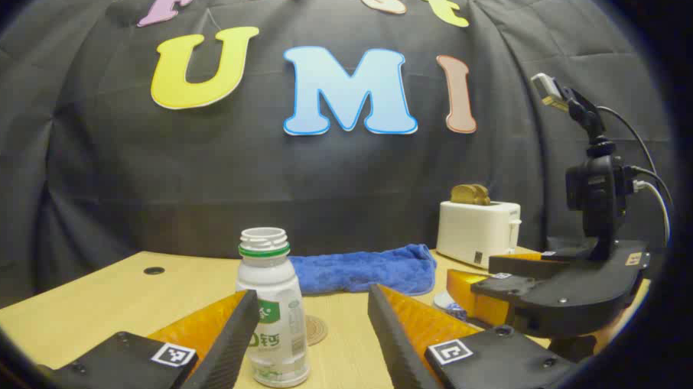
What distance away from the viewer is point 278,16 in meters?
0.588

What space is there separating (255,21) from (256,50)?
0.160 meters

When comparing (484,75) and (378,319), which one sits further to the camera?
(484,75)

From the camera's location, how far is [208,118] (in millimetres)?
587

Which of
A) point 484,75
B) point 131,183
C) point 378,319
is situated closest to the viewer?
point 378,319

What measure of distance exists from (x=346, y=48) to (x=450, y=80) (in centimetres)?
39.6

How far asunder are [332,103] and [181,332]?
0.681 metres

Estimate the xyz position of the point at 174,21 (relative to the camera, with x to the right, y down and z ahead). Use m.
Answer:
(-0.625, -0.775, 0.508)

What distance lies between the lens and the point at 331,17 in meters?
0.620

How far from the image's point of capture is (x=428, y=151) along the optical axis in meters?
0.721

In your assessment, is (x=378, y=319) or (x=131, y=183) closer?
(x=378, y=319)

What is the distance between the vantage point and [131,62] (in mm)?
490

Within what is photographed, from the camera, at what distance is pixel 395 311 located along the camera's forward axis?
11.3cm

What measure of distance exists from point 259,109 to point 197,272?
55.4cm

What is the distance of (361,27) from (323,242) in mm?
817

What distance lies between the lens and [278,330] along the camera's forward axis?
0.544 ft

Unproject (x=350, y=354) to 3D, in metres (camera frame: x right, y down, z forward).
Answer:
(0.019, 0.262, 0.276)

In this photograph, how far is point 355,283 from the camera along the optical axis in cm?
50.2

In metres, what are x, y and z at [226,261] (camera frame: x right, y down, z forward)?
(-0.349, 0.234, 0.627)

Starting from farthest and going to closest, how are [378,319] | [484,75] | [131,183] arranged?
[484,75], [131,183], [378,319]

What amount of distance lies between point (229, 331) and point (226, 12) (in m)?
1.016

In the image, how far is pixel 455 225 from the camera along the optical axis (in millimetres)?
629
